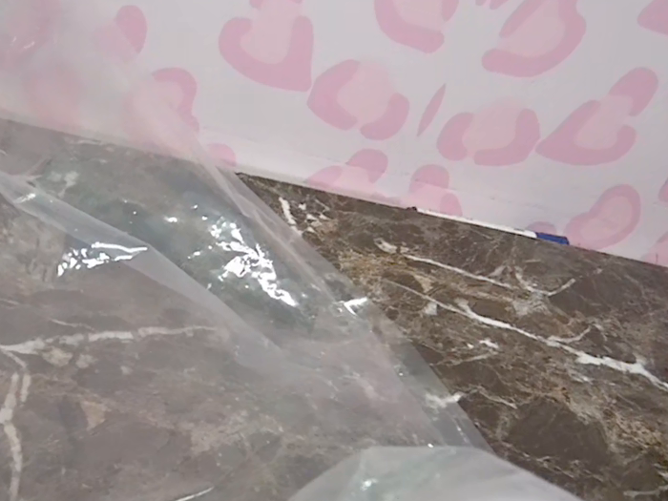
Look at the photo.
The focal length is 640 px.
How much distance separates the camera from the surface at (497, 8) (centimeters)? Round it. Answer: approx. 47cm
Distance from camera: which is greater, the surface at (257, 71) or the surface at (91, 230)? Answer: the surface at (257, 71)
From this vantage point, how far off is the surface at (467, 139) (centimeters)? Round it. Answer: approx. 53cm
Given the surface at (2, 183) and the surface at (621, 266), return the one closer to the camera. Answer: the surface at (2, 183)
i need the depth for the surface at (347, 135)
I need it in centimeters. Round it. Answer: approx. 51cm
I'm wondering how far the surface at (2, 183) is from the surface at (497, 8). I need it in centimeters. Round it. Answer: approx. 33cm
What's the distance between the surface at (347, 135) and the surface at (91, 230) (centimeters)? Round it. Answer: approx. 22cm
